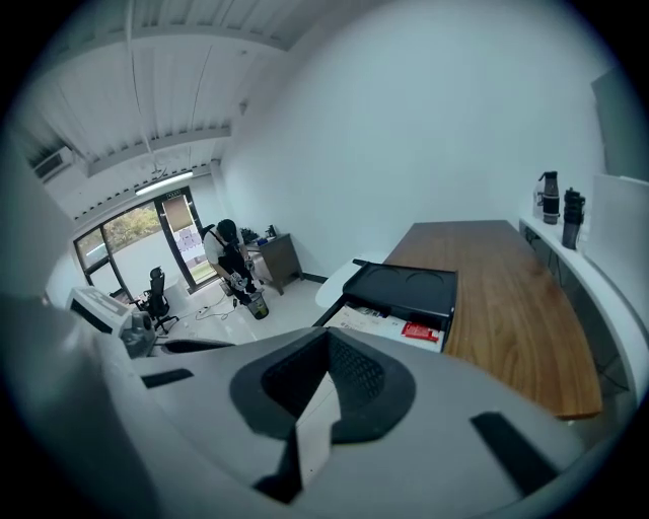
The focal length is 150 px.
Range to the box at (x=405, y=285)? Answer: 0.31 m.
The surface at (x=313, y=247) — depth? Answer: 1.80 m.
Is the surface at (x=300, y=248) nearer than 1.3 m to the camera or not? Answer: Nope.
How much farther than the surface at (x=467, y=236) is the surface at (x=287, y=122) from the camera? Answer: 0.68 m.
Estimate how far the surface at (x=467, y=236) lies from the box at (x=405, y=285) in the physical scene. Answer: 0.54 m.
Estimate the true distance between the surface at (x=313, y=247) and the surface at (x=200, y=289). Answer: 3.37 m.
